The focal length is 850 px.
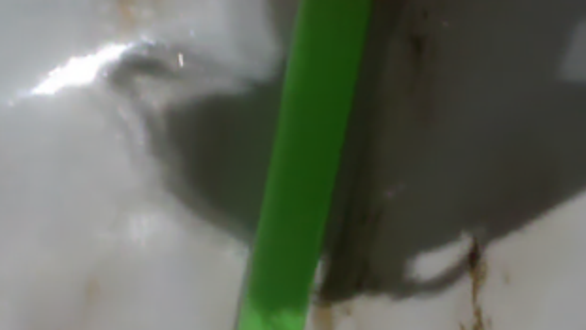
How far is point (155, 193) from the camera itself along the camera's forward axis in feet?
0.838

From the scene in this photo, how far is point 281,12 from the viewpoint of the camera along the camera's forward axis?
0.246 meters

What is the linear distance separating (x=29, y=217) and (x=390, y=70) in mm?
117

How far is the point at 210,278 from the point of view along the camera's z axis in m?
0.264

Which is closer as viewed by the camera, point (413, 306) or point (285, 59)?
point (285, 59)

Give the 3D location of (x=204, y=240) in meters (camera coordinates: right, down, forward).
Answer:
(-0.027, 0.023, 0.261)

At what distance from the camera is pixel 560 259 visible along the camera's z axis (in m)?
0.276

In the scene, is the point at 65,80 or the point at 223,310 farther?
the point at 223,310

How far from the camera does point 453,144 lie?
0.862 feet

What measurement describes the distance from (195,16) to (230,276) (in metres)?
0.081

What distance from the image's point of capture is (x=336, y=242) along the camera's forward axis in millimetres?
266

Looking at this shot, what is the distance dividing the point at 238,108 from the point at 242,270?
51mm

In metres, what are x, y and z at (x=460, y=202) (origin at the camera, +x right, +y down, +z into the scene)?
(0.052, 0.012, 0.268)

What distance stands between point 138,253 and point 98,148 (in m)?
0.035

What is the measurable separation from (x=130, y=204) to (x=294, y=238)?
0.054 metres

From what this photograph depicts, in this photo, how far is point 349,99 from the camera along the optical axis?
23.1 centimetres

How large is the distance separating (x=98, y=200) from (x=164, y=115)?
33mm

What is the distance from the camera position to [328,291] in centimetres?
27.0

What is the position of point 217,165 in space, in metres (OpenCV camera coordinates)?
(-0.023, 0.000, 0.255)

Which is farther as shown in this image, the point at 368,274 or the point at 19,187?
the point at 368,274

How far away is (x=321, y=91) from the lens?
22.7 cm
